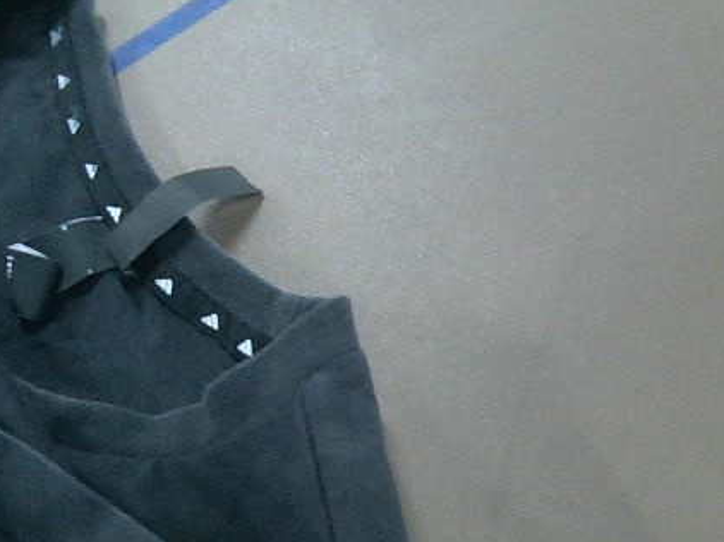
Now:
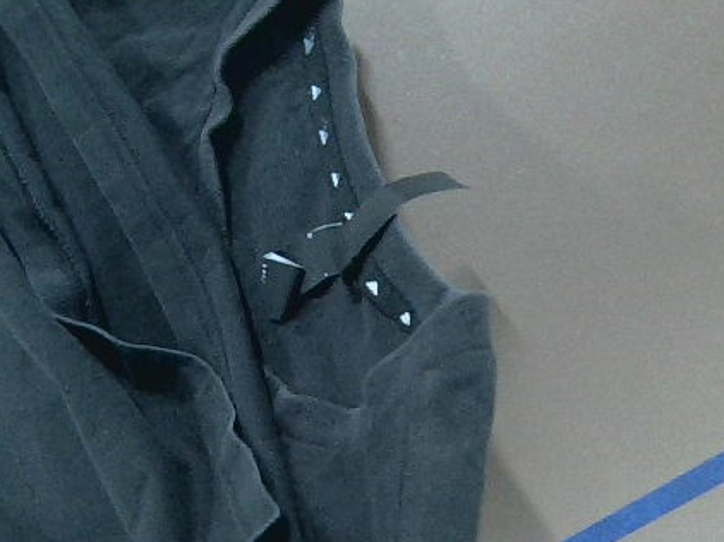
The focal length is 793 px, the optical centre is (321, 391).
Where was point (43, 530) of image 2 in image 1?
out of view
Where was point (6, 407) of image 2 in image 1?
out of view
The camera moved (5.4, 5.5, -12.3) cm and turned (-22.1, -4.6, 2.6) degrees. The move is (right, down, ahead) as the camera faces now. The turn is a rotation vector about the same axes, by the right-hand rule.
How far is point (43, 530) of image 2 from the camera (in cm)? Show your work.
Match in image 1: out of view, so can't triangulate
Depth by eye: about 35.5 cm
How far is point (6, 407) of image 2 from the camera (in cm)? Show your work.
Match in image 1: out of view, so can't triangulate
Depth by eye: about 35.3 cm
